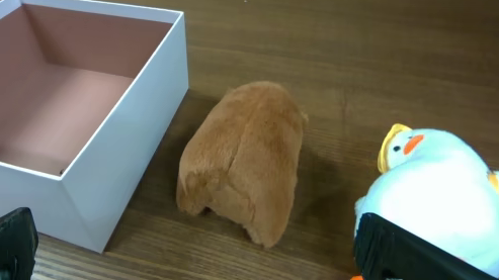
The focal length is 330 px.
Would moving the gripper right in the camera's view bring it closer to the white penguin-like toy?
Yes.

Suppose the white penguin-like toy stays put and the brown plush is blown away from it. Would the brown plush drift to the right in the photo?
No.

